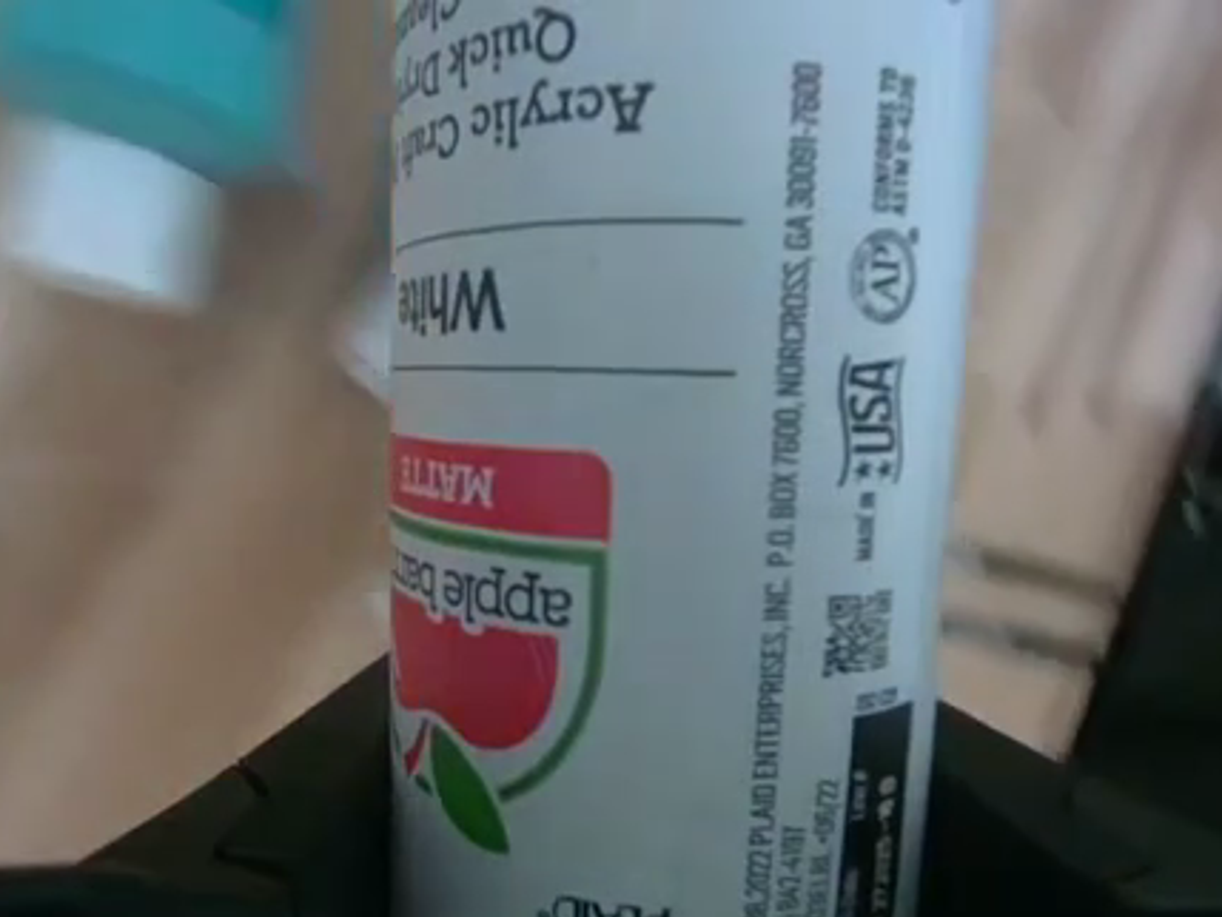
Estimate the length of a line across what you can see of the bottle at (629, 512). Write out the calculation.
Physical size: about 4.2 cm
Opposite edges: (394, 512), (947, 512)
Size in pixels = 947 - 394 = 553 px
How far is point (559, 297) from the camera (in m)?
0.061
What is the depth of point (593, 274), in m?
0.060
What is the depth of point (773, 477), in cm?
6.0
